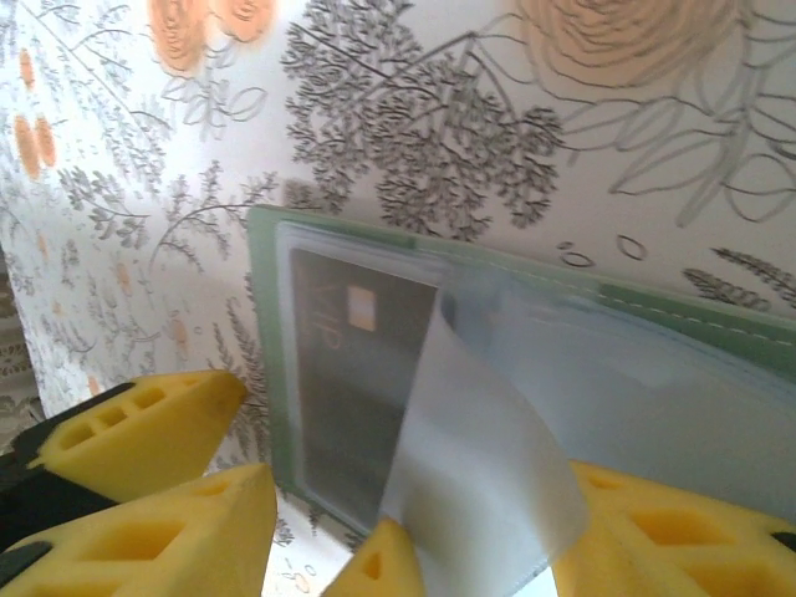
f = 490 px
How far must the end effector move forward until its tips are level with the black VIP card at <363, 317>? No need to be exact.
around 0.04 meters
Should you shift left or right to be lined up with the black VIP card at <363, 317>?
left
